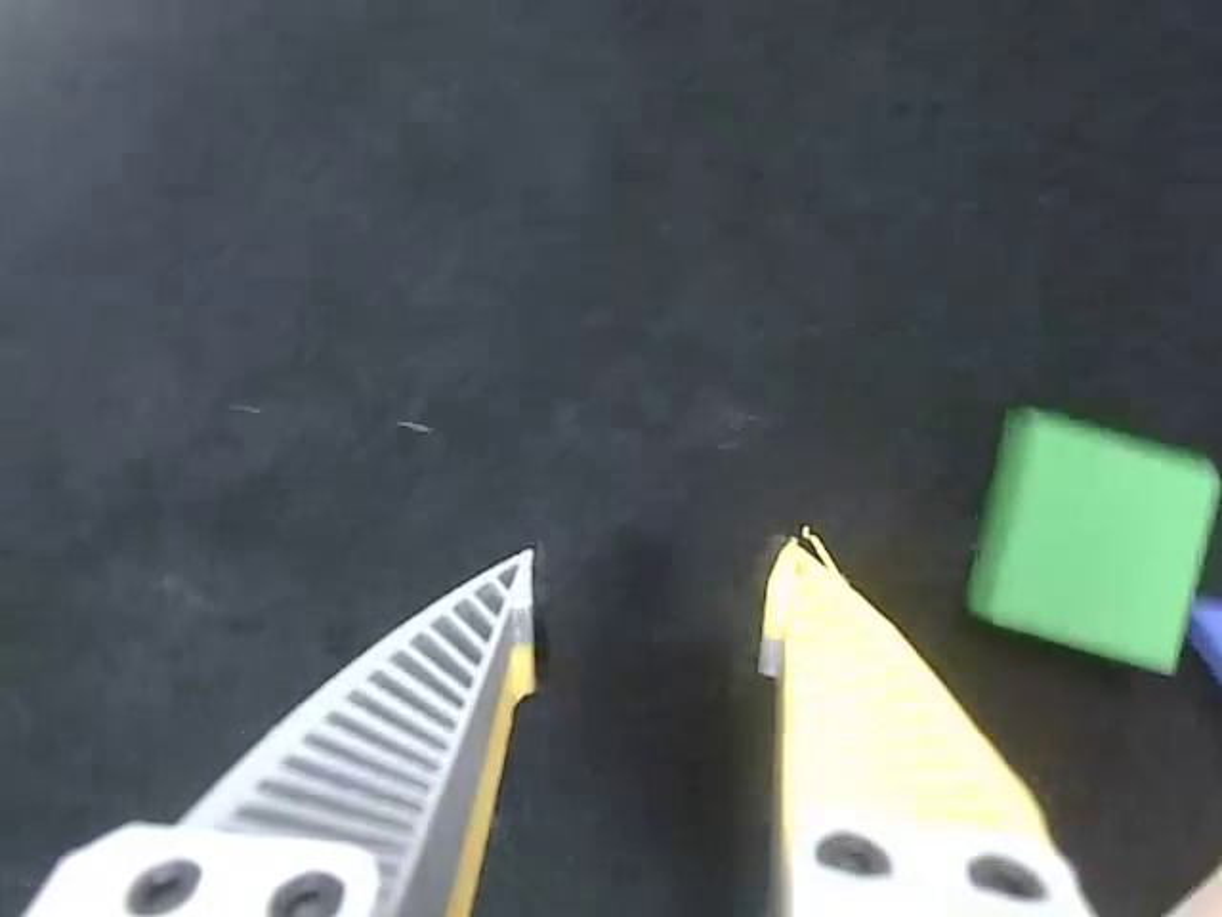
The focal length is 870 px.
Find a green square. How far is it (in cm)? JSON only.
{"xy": [1093, 539], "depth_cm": 14.8}
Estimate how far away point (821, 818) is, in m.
0.079
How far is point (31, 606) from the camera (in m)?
0.146
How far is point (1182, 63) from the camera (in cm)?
15.7
